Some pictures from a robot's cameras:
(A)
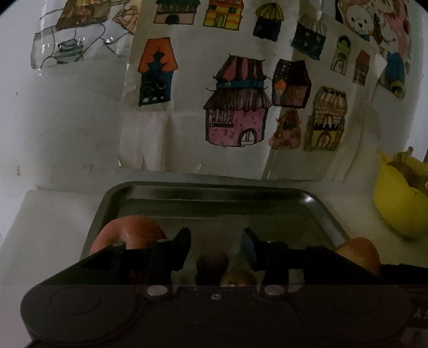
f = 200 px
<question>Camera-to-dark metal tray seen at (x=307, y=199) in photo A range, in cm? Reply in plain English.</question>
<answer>The dark metal tray seen at (x=307, y=199) in photo A is at a depth of 29.2 cm.</answer>
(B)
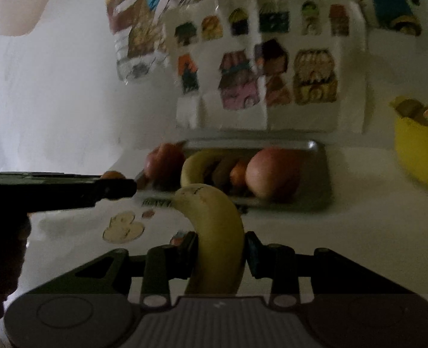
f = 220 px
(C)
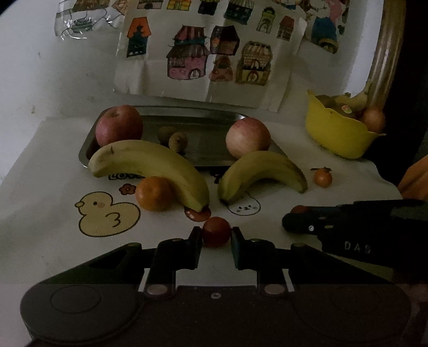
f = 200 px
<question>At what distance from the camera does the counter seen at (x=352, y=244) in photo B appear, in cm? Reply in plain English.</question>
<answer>The z-distance from the camera to the counter seen at (x=352, y=244) in photo B is 18.3 cm.</answer>
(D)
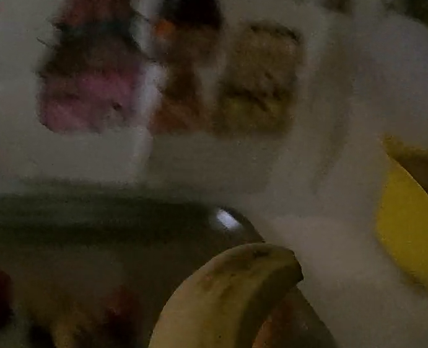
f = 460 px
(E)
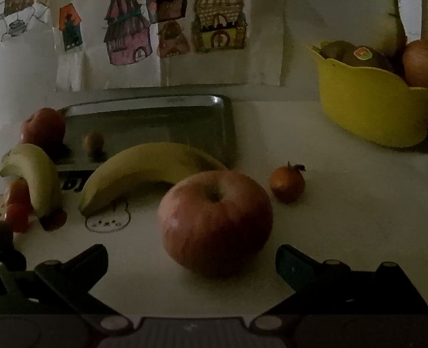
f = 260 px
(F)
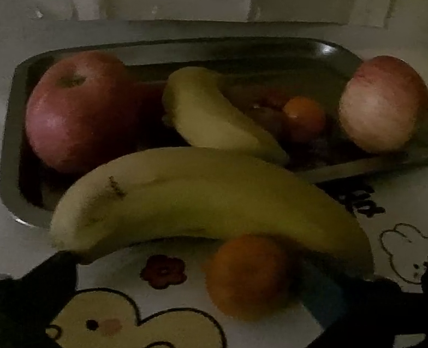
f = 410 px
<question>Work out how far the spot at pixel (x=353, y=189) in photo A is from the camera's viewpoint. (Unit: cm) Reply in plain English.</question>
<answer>The spot at pixel (x=353, y=189) in photo A sits 35.0 cm from the camera.</answer>
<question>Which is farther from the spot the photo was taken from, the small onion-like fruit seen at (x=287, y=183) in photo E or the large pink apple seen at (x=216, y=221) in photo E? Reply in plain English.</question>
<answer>Comparing the large pink apple seen at (x=216, y=221) in photo E and the small onion-like fruit seen at (x=287, y=183) in photo E, the more distant object is the small onion-like fruit.</answer>
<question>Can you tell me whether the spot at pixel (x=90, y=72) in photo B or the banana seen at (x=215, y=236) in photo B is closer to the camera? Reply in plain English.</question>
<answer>Comparing the spot at pixel (x=90, y=72) in photo B with the banana seen at (x=215, y=236) in photo B, the nearer to the camera is the banana seen at (x=215, y=236) in photo B.</answer>
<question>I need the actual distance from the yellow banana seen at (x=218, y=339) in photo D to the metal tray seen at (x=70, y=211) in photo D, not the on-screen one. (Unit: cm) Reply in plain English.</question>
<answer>The estimated distance from the metal tray seen at (x=70, y=211) in photo D to the yellow banana seen at (x=218, y=339) in photo D is 25.5 cm.</answer>
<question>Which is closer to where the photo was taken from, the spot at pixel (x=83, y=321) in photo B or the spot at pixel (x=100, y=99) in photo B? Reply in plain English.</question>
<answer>Of the spot at pixel (x=83, y=321) in photo B and the spot at pixel (x=100, y=99) in photo B, the camera is closer to the spot at pixel (x=83, y=321) in photo B.</answer>
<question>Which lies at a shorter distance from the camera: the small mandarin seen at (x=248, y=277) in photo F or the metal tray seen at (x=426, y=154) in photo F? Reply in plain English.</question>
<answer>Between the small mandarin seen at (x=248, y=277) in photo F and the metal tray seen at (x=426, y=154) in photo F, the one more in the foreground is the small mandarin.</answer>
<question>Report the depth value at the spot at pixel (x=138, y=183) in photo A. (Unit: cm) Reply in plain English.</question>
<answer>The depth of the spot at pixel (x=138, y=183) in photo A is 25.2 cm.</answer>
